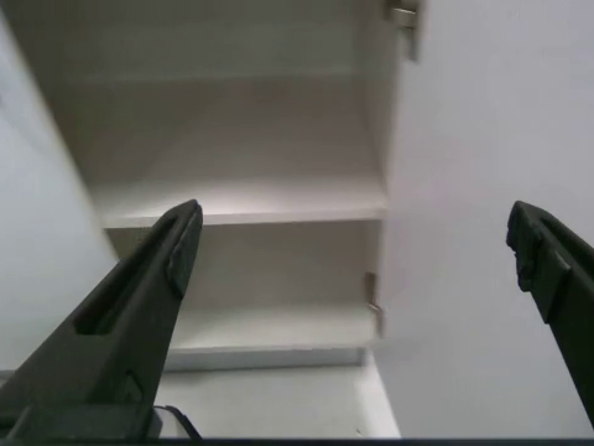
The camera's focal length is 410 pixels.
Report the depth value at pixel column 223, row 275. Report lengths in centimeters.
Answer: Approx. 78.3 centimeters
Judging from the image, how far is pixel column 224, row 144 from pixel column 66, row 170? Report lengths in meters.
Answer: Approx. 0.236 meters
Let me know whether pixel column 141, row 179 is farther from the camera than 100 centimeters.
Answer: No
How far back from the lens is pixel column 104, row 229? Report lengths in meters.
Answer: Approx. 0.522 meters
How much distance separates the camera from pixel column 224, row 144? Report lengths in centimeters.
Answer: Approx. 63.2 centimeters
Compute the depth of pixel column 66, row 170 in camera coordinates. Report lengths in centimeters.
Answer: Approx. 44.9 centimeters
